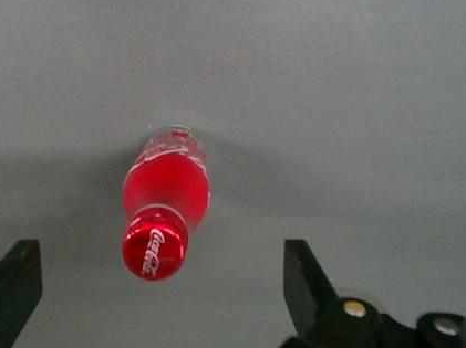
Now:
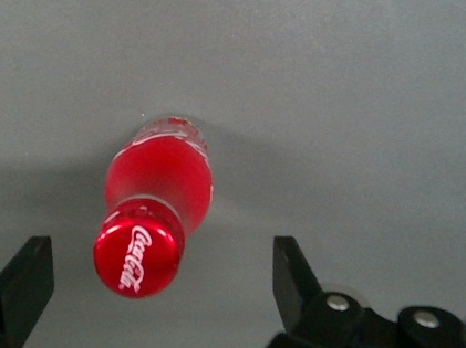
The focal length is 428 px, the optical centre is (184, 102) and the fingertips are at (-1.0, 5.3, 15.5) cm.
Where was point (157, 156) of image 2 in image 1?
[166, 171]
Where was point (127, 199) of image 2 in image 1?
[145, 207]
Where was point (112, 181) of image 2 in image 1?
[130, 190]
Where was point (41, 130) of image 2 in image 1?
[61, 140]
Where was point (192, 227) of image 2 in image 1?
[194, 226]
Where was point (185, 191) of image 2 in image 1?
[188, 199]
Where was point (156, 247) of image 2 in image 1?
[168, 244]
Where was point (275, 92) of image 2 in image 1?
[264, 106]
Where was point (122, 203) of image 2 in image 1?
[141, 211]
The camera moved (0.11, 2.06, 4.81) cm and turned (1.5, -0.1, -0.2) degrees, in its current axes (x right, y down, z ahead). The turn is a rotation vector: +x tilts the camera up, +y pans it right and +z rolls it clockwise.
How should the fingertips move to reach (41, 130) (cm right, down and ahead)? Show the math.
Same point in image 1: (61, 140)
Lens distortion: small
Without the rotation = (61, 140) rotated by (-1.5, 0.1, 0.2) degrees = (61, 151)
Parallax in y = 151 - 130 = 21 px
Pixels from centre = 151 - 102 = 49 px
Depth = (focal length · move down - pixels from centre · move ahead) / parallax = (428 · 2.06 - 49 · 4.81) / 21 = (881.68 - 235.69) / 21 = 645.99 / 21 = 30.8 cm
Right of the camera = (x - centre x) · depth / focal length = (41 - 184) · 30.8 / 428 = -10.3 cm
Down from the camera = (y - centre y) · depth / focal length = (130 - 102) · 30.8 / 428 = 2.0 cm
From the fingertips = (right, down, depth) - fingertips = (-10.3, 2.0, 30.8) - (-1.0, 5.3, 15.5) = (-9.3, -3.3, 15.3) cm
Between the fingers? no
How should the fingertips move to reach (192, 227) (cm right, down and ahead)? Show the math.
Same point in image 1: (194, 226)
Lens distortion: small, but the shift is too small to rely on once the turn is undone
Depth ≈ 15.5 cm
Right of the camera = (x - centre x) · depth / focal length = (192 - 184) · 15.5 / 428 = 0.3 cm
Down from the camera = (y - centre y) · depth / focal length = (227 - 102) · 15.5 / 428 = 4.5 cm
From the fingertips = (right, down, depth) - fingertips = (0.3, 4.5, 15.5) - (-1.0, 5.3, 15.5) = (1.3, -0.8, 0.0) cm
Between the fingers? yes
